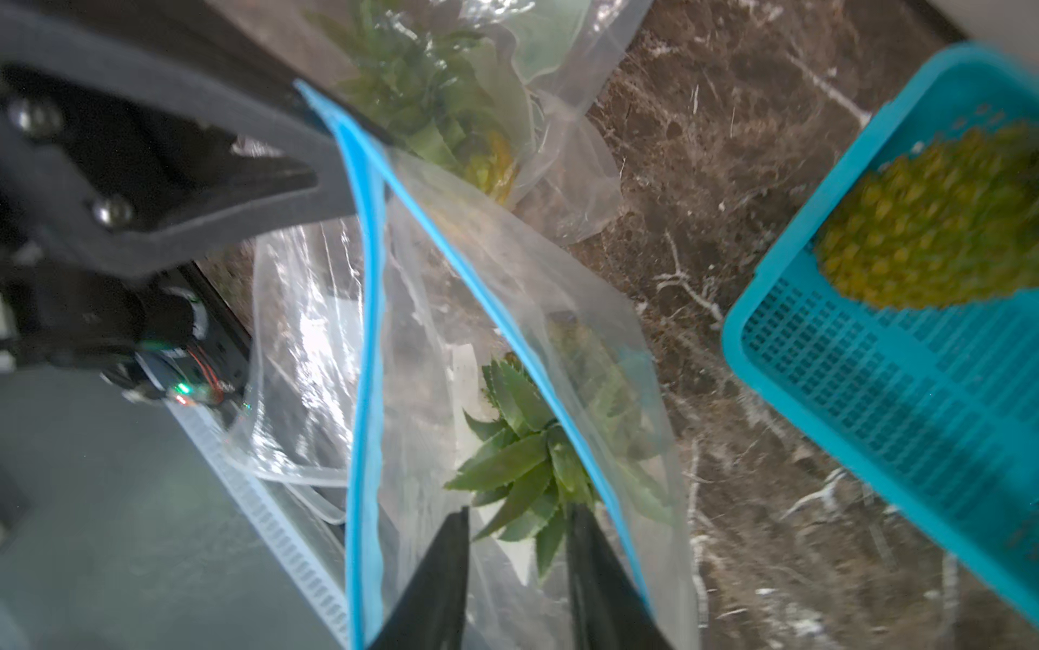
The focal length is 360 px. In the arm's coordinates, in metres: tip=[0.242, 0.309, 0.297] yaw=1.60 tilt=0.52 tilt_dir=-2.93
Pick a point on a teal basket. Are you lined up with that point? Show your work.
Teal basket: pixel (911, 389)
Where the gripper would land: (548, 389)
Gap right in the image ≈ 0.338 m
Gap up in the image ≈ 0.007 m
Image right, in the arm's axes = (cos(yaw), sin(yaw)) = (cos(1.60), sin(1.60)) = (-0.029, 1.000)
Image up, in the arm's axes = (-sin(yaw), cos(yaw)) = (-1.000, -0.029)
Move = gap right · image right + gap up · image up = 0.338 · (-0.029, 1.000) + 0.007 · (-1.000, -0.029) = (-0.017, 0.338) m
Goal = tip + move = (0.242, 0.309) + (-0.017, 0.338) = (0.225, 0.647) m
Distance to move = √((-0.017)² + 0.338²) = 0.338 m
Lined up (within 0.02 m)? 0.338 ≥ 0.02, so no
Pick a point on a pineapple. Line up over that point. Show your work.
Pineapple: pixel (928, 238)
Where the gripper would land: (548, 389)
Gap right in the image ≈ 0.254 m
Gap up in the image ≈ 0.112 m
Image right, in the arm's axes = (cos(yaw), sin(yaw)) = (cos(1.60), sin(1.60)) = (-0.029, 1.000)
Image up, in the arm's axes = (-sin(yaw), cos(yaw)) = (-1.000, -0.029)
Move = gap right · image right + gap up · image up = 0.254 · (-0.029, 1.000) + 0.112 · (-1.000, -0.029) = (-0.119, 0.251) m
Goal = tip + move = (0.242, 0.309) + (-0.119, 0.251) = (0.123, 0.560) m
Distance to move = √((-0.119)² + 0.251²) = 0.278 m
Lined up before the move (within 0.02 m)? 0.278 ≥ 0.02, so no
